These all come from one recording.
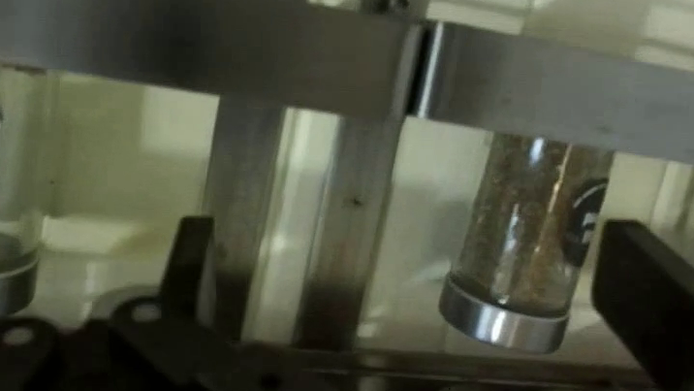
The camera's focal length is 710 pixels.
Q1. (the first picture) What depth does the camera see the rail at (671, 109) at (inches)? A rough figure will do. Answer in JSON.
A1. {"estimate_in": 8}

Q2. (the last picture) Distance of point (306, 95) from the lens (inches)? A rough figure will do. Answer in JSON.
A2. {"estimate_in": 7}

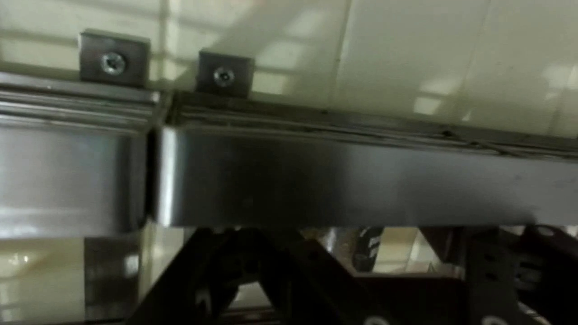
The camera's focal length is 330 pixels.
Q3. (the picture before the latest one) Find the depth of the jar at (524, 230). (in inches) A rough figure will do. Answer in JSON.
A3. {"estimate_in": 10}

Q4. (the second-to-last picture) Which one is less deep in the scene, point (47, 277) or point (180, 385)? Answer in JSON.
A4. {"estimate": "point (180, 385)"}

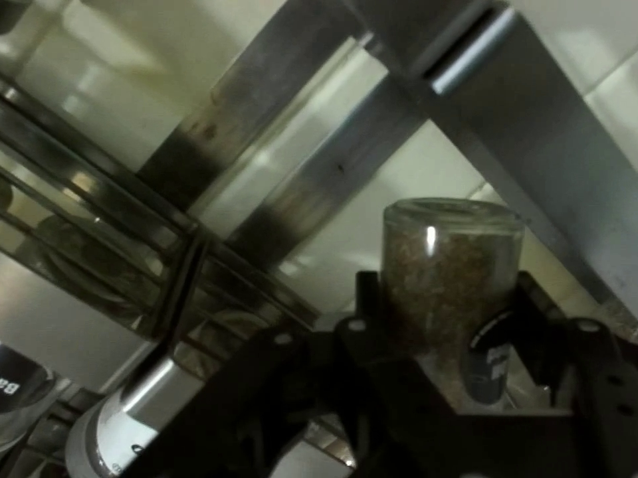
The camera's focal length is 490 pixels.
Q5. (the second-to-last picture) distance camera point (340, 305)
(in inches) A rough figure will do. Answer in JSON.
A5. {"estimate_in": 3}

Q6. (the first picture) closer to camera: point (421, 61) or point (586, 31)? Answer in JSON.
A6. {"estimate": "point (421, 61)"}

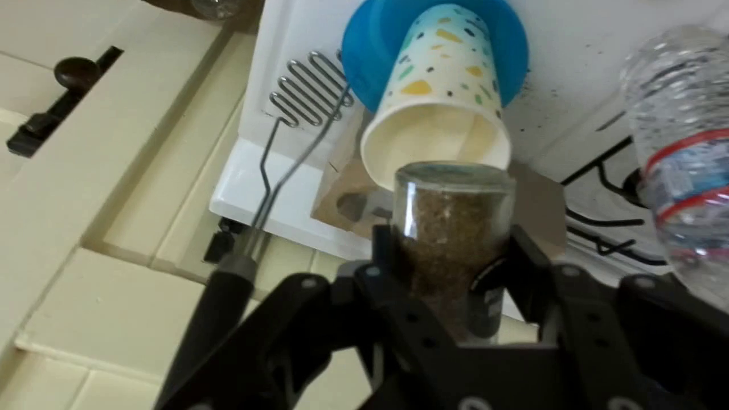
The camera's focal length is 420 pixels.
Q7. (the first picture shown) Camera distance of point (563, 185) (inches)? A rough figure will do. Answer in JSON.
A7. {"estimate_in": 9}

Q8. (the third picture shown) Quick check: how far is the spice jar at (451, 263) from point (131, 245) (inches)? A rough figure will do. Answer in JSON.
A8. {"estimate_in": 4}

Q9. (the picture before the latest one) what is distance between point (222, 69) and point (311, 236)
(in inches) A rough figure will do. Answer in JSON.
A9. {"estimate_in": 3}

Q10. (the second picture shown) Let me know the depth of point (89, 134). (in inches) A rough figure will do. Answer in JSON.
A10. {"estimate_in": 3}

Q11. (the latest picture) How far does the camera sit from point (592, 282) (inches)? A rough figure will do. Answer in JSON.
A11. {"estimate_in": 5}

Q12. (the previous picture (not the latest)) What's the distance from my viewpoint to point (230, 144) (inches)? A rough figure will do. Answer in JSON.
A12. {"estimate_in": 8}

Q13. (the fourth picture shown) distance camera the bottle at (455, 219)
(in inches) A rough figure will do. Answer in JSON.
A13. {"estimate_in": 5}

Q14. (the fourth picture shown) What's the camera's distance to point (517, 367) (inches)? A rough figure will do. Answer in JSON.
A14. {"estimate_in": 4}

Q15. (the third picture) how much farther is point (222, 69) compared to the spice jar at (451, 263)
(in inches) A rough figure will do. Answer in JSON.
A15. {"estimate_in": 2}

